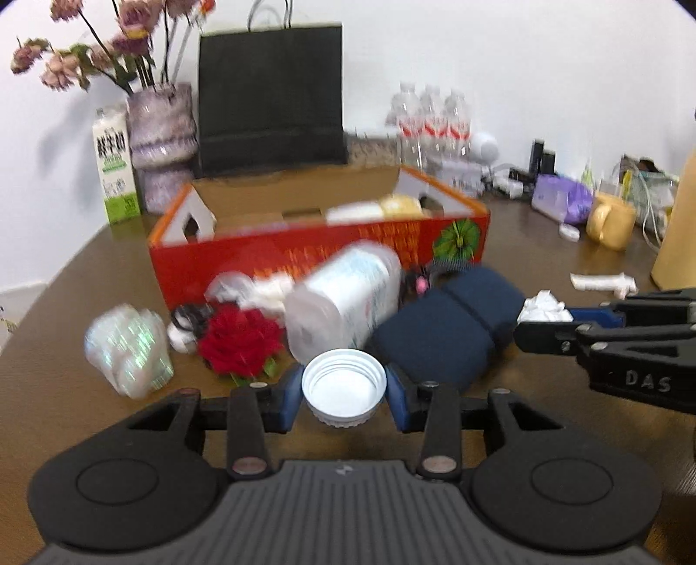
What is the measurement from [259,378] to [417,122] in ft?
2.00

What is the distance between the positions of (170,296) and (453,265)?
274mm

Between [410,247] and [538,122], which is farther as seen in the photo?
[538,122]

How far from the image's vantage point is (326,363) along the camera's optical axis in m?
0.14

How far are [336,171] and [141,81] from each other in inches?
15.36

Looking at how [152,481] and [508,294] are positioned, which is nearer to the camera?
[152,481]

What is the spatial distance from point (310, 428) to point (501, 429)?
0.14 m

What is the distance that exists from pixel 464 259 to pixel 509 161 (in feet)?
2.01

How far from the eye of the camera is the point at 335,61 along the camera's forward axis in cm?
45.9

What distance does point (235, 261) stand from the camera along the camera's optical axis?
0.26 meters

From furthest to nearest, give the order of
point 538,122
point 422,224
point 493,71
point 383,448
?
point 538,122
point 493,71
point 422,224
point 383,448

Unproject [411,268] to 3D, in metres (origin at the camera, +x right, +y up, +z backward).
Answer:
(0.061, 0.021, -0.296)

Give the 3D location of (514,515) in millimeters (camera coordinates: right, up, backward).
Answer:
(29, -39, -40)

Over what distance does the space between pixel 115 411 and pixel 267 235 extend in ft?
0.60

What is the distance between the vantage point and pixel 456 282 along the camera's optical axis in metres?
0.24

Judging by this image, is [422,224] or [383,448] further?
[422,224]

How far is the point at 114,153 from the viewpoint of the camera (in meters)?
0.46

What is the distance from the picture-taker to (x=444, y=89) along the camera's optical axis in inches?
24.46

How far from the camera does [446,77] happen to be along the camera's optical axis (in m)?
0.60

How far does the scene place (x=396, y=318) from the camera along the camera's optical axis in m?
0.21

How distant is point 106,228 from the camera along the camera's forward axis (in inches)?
19.65

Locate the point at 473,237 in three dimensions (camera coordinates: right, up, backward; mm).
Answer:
(134, 56, -318)

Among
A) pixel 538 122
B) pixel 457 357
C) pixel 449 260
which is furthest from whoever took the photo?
pixel 538 122
